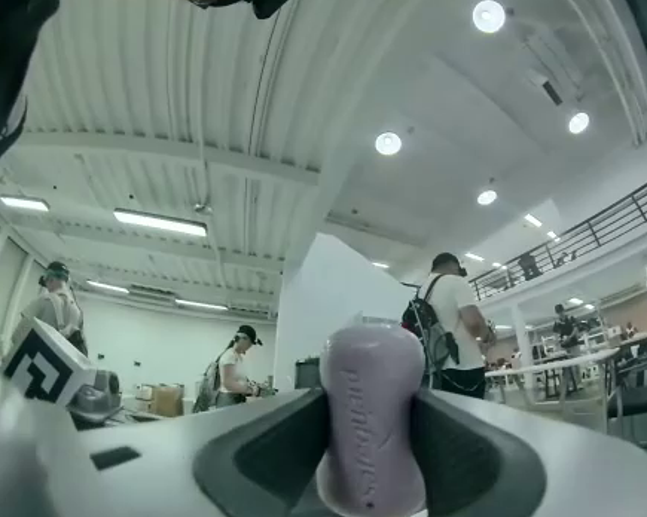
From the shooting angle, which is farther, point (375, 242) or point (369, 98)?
point (375, 242)

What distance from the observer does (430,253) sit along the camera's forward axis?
295.35 inches

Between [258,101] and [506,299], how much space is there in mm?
6081

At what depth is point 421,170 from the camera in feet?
15.947

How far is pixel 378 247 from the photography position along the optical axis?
25.472 ft

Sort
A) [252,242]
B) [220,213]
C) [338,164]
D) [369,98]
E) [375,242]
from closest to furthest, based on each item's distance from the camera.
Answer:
[369,98] → [338,164] → [220,213] → [252,242] → [375,242]

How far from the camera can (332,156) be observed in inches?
62.83

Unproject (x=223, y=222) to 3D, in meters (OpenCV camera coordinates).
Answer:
(-1.213, -0.444, 2.720)

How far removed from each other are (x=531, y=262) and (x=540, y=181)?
2151 millimetres

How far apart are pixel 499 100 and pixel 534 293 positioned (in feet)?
14.123

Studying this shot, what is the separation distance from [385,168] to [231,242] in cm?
376.4

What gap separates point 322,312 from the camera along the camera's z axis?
3437 millimetres

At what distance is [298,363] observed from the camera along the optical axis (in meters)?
2.469

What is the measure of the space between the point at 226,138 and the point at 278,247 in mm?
1678

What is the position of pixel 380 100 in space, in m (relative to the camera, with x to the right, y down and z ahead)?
(0.292, -0.956, 1.174)

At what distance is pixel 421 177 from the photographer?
16.540ft

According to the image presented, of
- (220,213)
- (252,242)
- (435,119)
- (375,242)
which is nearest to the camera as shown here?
(220,213)

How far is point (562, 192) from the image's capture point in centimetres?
356.7

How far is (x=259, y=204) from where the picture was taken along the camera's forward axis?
243.7 centimetres

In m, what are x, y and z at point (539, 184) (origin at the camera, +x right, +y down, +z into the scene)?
(5.344, -2.077, 3.965)

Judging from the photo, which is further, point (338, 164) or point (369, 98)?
point (338, 164)

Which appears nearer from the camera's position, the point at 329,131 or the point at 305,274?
the point at 329,131

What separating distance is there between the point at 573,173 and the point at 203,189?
7.276 m
